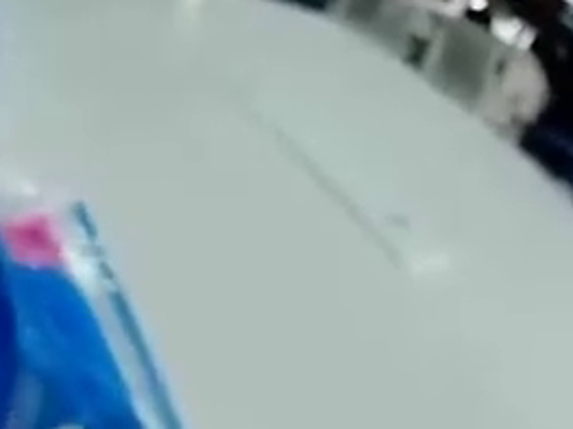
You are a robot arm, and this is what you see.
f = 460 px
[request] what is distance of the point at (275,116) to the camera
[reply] 14.9 inches
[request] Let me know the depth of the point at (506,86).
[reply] 85.5 inches
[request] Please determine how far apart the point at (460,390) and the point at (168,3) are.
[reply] 24.8 inches
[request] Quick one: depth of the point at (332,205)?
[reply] 11.6 inches
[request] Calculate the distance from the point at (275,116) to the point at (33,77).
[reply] 7.6 inches
